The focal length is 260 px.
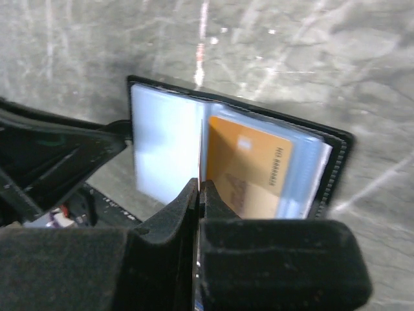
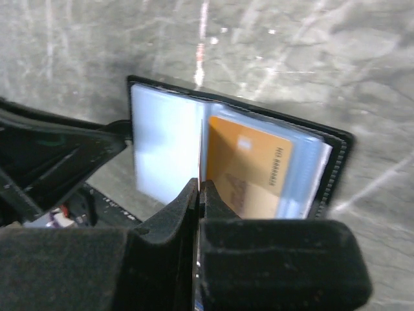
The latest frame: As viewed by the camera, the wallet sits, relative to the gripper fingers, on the right.
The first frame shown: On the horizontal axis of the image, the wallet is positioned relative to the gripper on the right.
